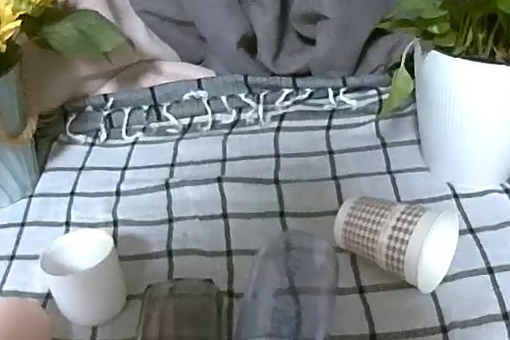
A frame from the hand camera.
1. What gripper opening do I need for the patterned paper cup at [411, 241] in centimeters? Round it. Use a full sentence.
The real-world width of the patterned paper cup at [411, 241] is close to 6 centimetres.
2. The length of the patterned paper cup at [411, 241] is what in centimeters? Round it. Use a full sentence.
The span of the patterned paper cup at [411, 241] along its longest direction is 11 centimetres.
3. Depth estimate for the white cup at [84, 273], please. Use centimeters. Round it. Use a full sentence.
The range from the camera to the white cup at [84, 273] is 40 centimetres.
